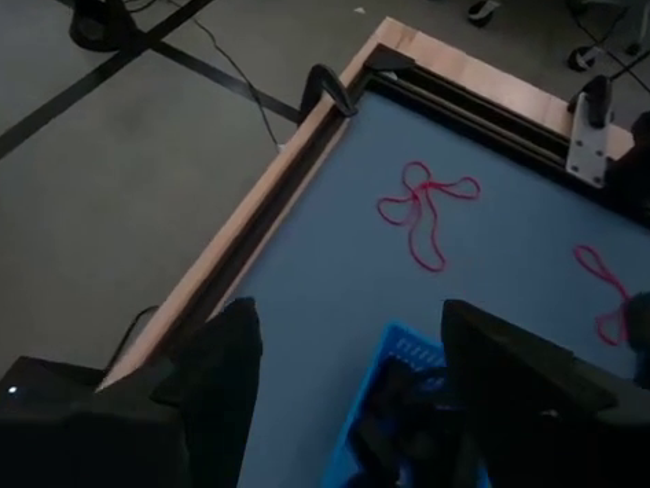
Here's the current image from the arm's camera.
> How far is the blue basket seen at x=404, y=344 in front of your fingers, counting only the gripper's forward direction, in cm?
Projected onto the approach axis, the distance from the fingertips to the blue basket seen at x=404, y=344 comes to 23.0 centimetres.
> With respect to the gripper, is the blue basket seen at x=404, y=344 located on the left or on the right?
Measured against the claw, the blue basket seen at x=404, y=344 lies right.
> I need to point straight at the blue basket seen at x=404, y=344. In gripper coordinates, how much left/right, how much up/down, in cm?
In gripper coordinates, pointing the fingers straight at the blue basket seen at x=404, y=344 calls for a shift of 6.5 centimetres to the right and 15.3 centimetres down.
